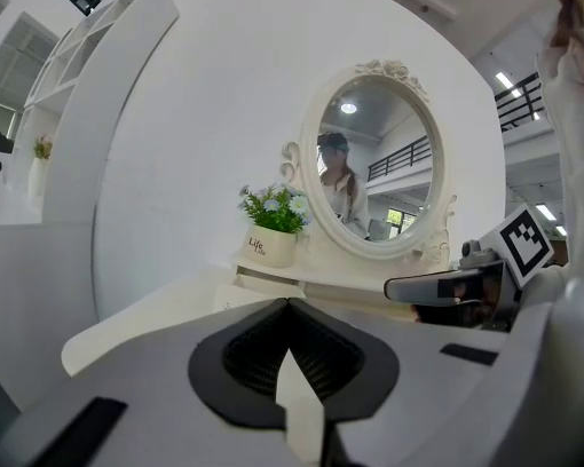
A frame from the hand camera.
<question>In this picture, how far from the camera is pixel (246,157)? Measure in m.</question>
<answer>0.472</answer>
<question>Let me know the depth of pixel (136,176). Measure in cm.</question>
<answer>47.8</answer>
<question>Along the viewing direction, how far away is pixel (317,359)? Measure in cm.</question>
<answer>7.7</answer>
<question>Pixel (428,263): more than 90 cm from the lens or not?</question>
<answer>no</answer>
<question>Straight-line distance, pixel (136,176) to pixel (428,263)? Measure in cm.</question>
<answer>105.9</answer>
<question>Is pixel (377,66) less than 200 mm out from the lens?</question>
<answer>no</answer>
